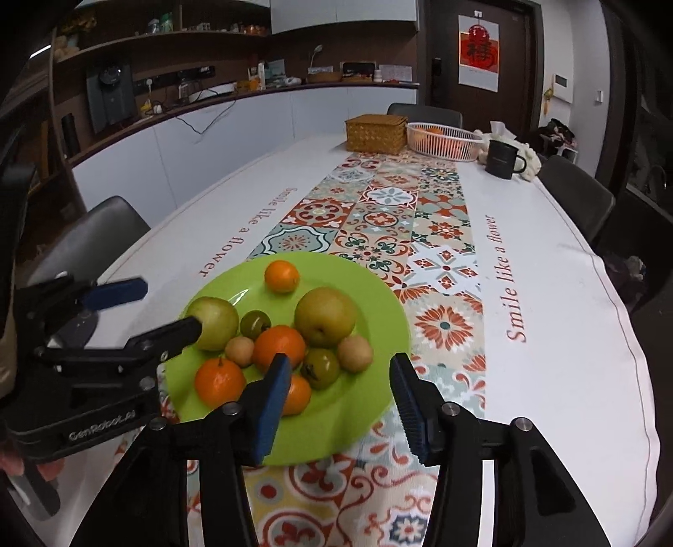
If the arm carries something sideways from the small brown fruit at pixel (356, 352) to the black mug, which direction does it move across the picture, left or right?
right
Stitching this image onto the right end of a panorama, would the black mug sit nearer the stitch line than the far edge?
no
